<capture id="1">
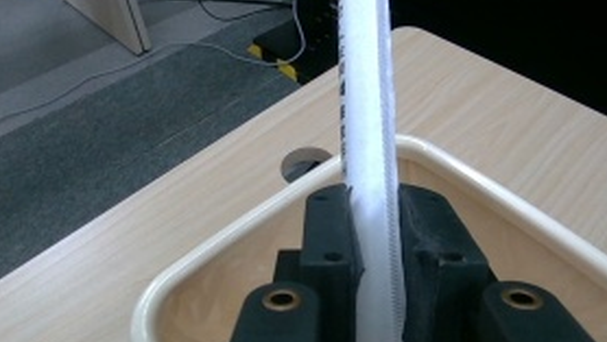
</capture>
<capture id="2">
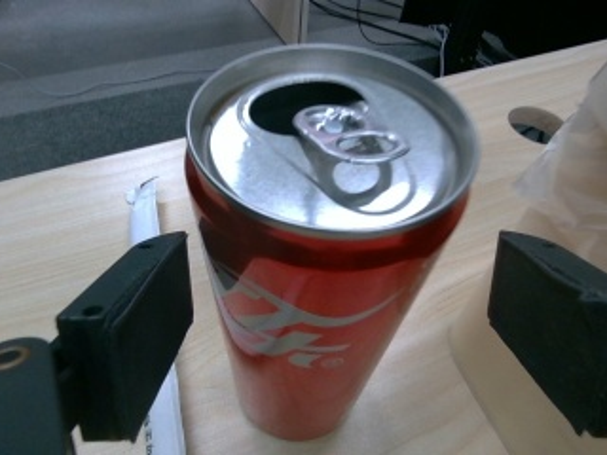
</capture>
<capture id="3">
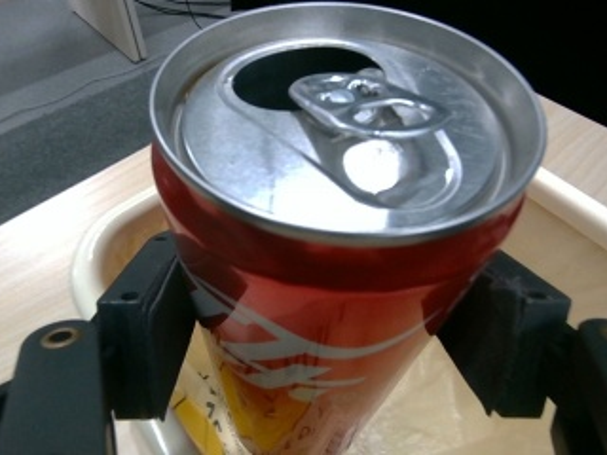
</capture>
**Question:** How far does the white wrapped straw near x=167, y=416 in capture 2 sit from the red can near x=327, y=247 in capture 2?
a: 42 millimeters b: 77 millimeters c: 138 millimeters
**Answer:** c

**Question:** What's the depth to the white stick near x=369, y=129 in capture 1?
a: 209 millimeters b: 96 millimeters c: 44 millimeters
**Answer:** b

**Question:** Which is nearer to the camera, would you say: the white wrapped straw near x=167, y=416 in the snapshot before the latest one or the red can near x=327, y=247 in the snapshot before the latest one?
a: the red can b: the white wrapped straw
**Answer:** a

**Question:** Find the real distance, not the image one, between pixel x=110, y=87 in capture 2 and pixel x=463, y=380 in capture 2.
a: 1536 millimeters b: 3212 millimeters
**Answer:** a

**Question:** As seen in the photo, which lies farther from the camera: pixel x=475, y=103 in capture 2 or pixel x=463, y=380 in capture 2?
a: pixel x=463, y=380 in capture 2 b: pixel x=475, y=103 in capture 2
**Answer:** b

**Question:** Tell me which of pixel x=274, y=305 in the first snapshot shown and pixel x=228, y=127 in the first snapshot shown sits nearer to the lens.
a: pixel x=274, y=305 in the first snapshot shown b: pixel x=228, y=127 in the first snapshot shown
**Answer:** a

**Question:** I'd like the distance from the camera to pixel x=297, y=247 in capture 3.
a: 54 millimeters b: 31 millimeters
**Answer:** a

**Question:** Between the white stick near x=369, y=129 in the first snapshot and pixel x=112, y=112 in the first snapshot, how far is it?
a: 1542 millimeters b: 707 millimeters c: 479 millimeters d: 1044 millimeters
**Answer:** a

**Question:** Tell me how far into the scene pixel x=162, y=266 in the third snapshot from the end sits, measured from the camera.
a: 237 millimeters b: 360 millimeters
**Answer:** b

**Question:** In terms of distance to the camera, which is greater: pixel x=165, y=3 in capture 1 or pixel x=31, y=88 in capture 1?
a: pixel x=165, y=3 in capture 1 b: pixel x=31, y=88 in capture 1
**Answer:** a

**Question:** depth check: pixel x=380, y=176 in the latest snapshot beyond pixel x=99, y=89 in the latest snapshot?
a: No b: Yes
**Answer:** a

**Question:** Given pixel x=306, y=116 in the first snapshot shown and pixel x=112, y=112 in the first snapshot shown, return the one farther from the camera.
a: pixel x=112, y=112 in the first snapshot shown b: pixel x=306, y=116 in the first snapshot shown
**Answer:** a

